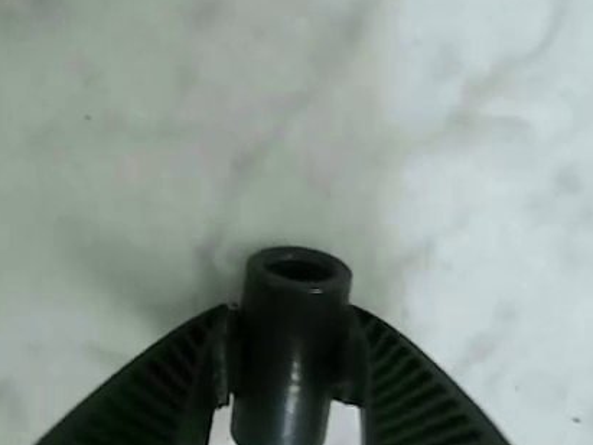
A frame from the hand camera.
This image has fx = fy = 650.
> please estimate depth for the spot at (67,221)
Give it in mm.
The depth is 107 millimeters.
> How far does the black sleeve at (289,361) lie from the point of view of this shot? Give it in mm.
Its depth is about 109 millimeters.
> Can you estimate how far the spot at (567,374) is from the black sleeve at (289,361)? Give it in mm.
Straight line: 51 millimeters.
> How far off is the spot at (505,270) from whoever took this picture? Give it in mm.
About 110 millimeters from the camera.
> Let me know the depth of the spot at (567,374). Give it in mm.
117 millimeters from the camera.
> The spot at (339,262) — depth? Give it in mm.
About 109 millimeters from the camera.
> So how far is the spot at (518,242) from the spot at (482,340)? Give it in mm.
19 millimeters or so.
